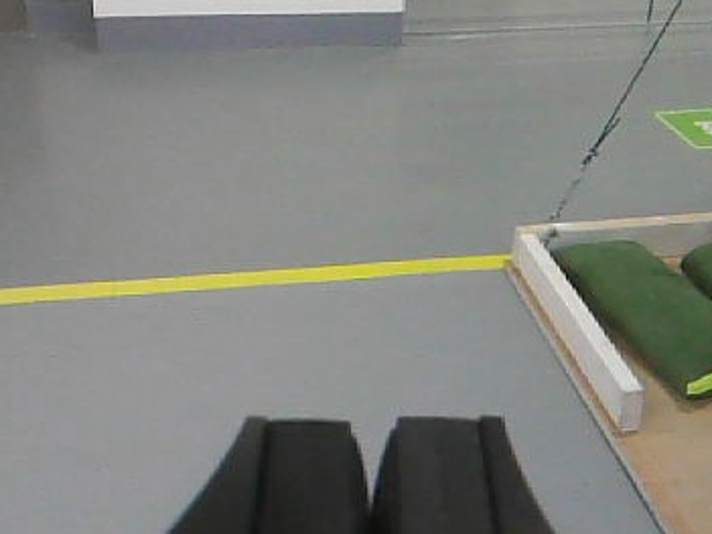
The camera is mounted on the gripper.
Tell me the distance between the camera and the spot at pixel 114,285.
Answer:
Approximately 1.88 m.
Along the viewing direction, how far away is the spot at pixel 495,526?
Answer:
Approximately 0.12 m.
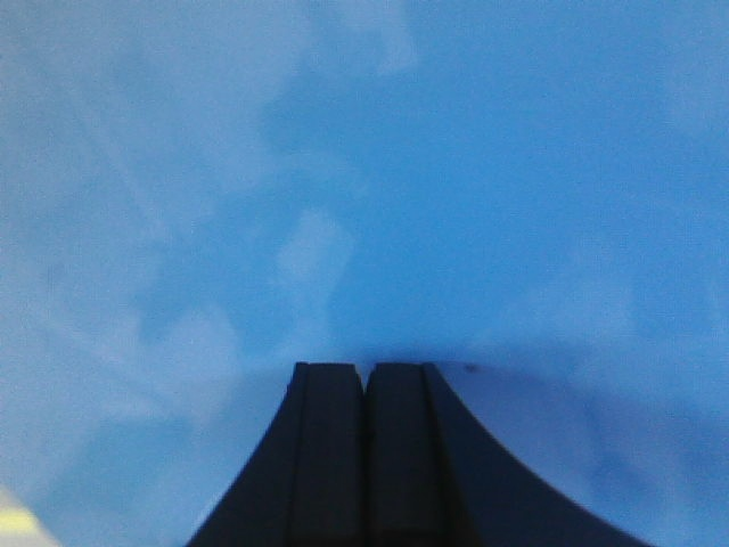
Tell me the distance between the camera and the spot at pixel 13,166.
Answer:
Approximately 0.11 m.
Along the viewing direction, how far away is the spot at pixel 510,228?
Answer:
Approximately 0.11 m.
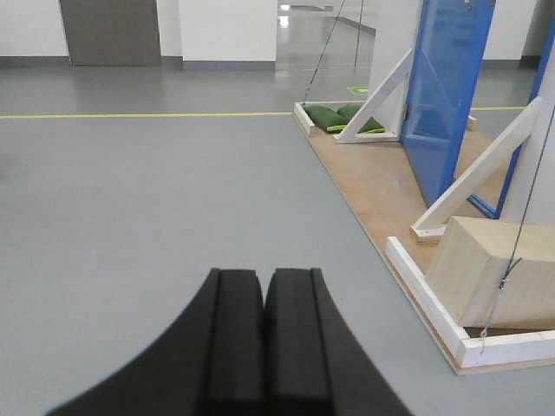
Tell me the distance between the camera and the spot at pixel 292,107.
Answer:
Approximately 3.39 m.
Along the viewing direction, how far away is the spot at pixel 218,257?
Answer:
Approximately 1.62 m.
